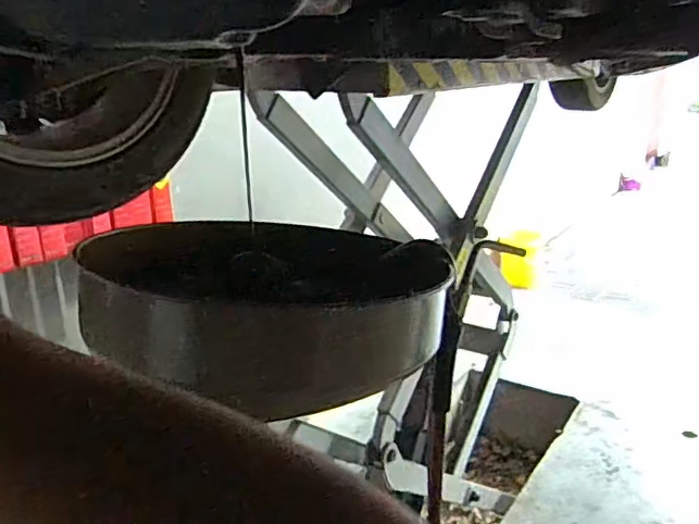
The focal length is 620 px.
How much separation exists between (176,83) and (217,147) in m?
0.961

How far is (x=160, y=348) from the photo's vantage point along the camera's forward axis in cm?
62.8

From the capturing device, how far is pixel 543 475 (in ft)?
7.936

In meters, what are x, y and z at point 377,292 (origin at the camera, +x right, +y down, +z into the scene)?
(0.041, 0.043, 0.860)

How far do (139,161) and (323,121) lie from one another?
92.0 centimetres

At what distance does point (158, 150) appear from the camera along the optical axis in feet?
3.583

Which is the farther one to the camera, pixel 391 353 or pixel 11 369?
pixel 391 353

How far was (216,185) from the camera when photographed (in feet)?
6.753

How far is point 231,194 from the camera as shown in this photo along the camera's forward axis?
205.4 cm

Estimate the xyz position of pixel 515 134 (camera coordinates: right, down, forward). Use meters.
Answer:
(0.574, -0.440, 2.072)

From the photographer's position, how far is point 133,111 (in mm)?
1049

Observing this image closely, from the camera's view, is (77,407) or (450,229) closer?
(77,407)

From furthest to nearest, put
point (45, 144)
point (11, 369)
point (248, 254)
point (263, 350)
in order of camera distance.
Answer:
point (45, 144), point (248, 254), point (263, 350), point (11, 369)

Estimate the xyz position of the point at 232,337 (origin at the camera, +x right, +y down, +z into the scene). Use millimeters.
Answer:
(-118, 77, 646)

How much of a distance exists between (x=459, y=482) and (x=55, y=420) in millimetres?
2134

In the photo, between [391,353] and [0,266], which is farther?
[0,266]

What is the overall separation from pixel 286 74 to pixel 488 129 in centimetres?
98.3

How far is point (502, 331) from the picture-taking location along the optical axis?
8.030 ft

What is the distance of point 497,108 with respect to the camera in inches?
83.39

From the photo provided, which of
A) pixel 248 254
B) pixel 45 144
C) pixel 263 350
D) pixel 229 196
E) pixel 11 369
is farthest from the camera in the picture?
pixel 229 196

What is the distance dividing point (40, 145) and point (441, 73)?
82.0cm

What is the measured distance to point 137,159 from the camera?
107.7 cm

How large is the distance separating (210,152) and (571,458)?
1.889 m
